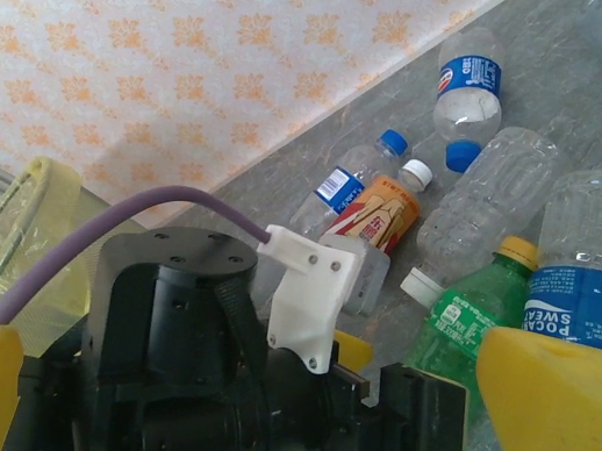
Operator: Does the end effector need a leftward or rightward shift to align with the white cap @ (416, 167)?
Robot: right
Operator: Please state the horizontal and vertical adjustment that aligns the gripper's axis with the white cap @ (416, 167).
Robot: right: 16.8 cm, down: 11.9 cm
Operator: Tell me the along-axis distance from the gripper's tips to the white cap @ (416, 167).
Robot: 35.0 cm
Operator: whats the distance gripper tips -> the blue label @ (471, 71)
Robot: 43.0 cm
